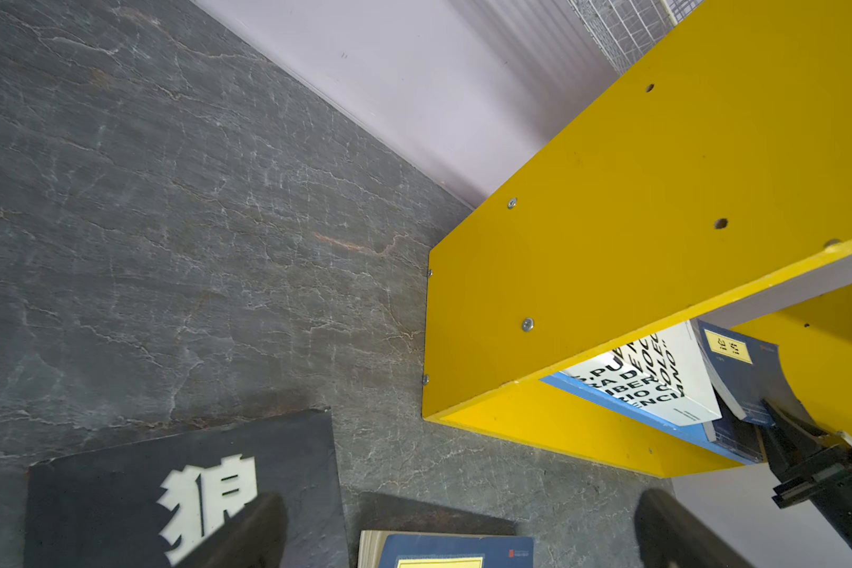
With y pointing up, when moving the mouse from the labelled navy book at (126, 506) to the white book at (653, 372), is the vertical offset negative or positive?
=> positive
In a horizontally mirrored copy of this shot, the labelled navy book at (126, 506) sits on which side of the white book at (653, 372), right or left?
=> right
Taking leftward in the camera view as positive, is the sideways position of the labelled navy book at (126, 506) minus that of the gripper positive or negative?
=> positive
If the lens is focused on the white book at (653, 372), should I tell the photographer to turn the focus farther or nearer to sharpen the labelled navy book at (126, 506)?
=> nearer
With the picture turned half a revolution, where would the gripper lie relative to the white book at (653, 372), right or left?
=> right
